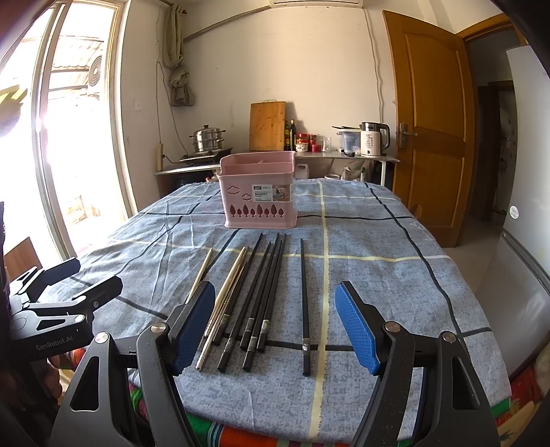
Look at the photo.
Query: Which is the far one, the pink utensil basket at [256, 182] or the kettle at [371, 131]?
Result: kettle
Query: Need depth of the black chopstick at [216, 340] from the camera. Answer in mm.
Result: 193
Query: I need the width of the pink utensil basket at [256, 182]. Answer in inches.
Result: 5.6
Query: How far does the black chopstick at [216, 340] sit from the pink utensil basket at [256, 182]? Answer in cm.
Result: 28.4
